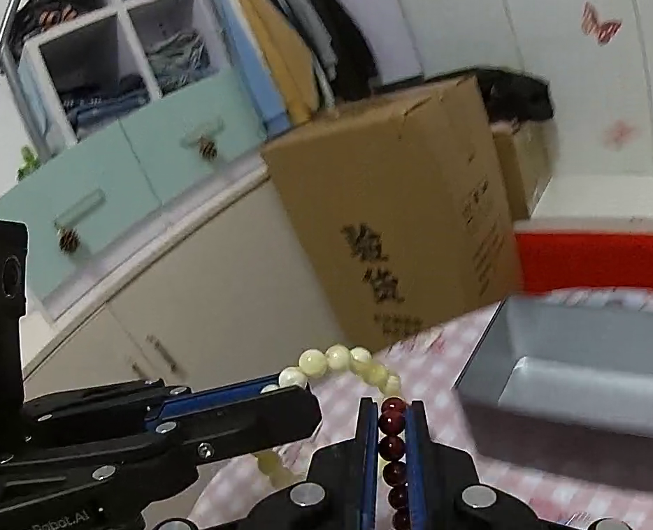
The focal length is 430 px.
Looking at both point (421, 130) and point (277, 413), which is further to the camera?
point (421, 130)

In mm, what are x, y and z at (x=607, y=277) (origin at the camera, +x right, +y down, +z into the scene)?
(748, 20, 989)

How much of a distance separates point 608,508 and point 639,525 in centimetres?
2.3

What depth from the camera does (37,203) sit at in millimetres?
763

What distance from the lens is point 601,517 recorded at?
0.176 metres

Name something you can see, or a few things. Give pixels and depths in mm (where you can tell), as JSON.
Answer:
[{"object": "dark red bead bracelet", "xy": [393, 458]}, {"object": "wardrobe", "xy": [180, 81], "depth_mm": 1029}, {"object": "cream bracelet", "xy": [345, 360]}]

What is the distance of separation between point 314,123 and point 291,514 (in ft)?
3.545

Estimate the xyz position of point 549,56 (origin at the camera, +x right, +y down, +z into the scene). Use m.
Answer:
(0.642, -0.655, 1.077)

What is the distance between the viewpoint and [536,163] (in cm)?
115.3

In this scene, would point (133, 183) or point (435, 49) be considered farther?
point (435, 49)

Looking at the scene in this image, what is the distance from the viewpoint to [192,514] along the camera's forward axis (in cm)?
30.2

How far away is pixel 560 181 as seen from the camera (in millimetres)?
1235

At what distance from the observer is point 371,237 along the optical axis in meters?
0.958

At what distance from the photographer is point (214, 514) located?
0.294 m

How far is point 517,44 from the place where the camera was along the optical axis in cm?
111.7

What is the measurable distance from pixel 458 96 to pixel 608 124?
0.616 m

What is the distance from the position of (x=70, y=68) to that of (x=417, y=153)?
1.045 metres

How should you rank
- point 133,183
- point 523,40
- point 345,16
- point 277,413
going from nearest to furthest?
point 277,413
point 133,183
point 523,40
point 345,16
